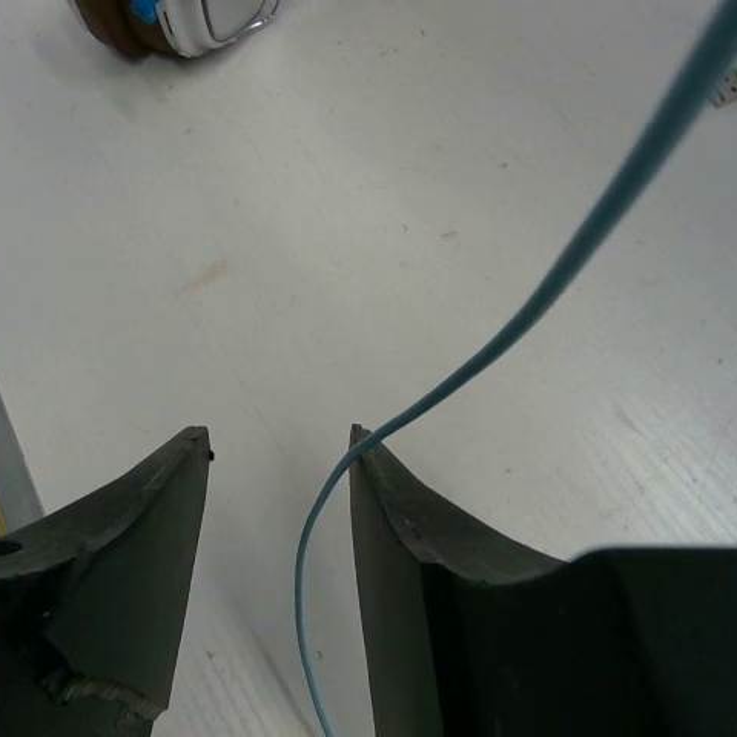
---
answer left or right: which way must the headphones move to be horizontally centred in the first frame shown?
Right.
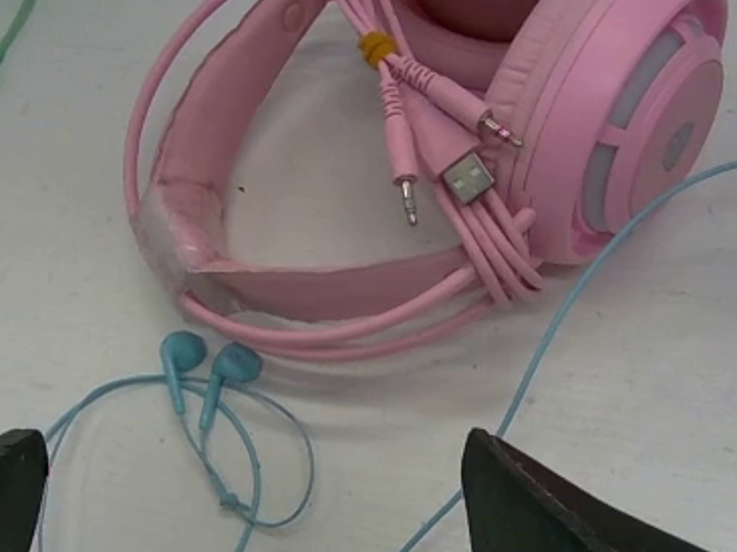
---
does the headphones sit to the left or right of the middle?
Right.
